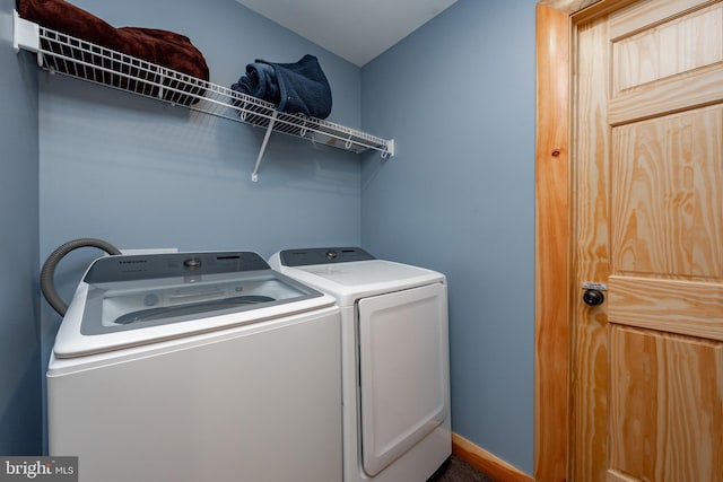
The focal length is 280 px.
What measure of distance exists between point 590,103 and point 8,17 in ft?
6.86

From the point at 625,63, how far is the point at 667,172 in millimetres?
467

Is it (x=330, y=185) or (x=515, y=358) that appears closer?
(x=515, y=358)

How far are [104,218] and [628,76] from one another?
2296 millimetres

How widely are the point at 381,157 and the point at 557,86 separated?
110 centimetres

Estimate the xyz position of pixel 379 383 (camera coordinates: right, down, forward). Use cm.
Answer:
(7, 57, 111)

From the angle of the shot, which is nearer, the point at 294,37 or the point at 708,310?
the point at 708,310

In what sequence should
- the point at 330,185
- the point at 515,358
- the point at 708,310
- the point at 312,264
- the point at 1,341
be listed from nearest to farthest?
the point at 1,341, the point at 708,310, the point at 515,358, the point at 312,264, the point at 330,185

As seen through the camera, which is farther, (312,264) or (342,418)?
(312,264)

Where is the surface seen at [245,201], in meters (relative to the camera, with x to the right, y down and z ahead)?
(-0.69, -0.24, 1.66)

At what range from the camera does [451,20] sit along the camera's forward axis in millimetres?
1581

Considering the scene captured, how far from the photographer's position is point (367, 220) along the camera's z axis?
86.0 inches

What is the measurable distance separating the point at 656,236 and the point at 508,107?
2.65ft

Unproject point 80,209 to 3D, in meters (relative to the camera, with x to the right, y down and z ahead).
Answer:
(-1.22, -0.14, 1.21)

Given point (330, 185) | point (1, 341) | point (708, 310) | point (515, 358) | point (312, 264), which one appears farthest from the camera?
point (330, 185)

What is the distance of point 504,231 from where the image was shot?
54.4 inches

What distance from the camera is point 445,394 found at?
4.71 ft

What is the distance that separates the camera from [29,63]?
1.03 meters

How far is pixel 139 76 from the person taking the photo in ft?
3.91

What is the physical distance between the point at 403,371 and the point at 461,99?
1.45 m

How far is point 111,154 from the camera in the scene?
4.17 feet

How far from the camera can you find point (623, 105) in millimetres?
1102

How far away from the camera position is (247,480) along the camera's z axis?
31.0 inches
